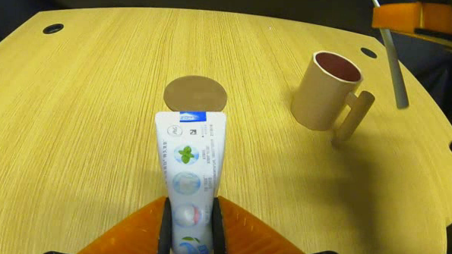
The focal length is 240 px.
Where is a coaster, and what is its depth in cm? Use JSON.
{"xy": [196, 92], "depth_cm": 34.3}
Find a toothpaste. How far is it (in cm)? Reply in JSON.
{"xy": [191, 166], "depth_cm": 12.6}
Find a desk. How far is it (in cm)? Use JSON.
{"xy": [31, 143], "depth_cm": 25.1}
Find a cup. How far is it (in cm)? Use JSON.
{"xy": [327, 90], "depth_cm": 26.5}
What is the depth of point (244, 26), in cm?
52.0
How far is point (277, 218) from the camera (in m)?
0.216
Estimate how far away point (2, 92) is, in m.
0.309
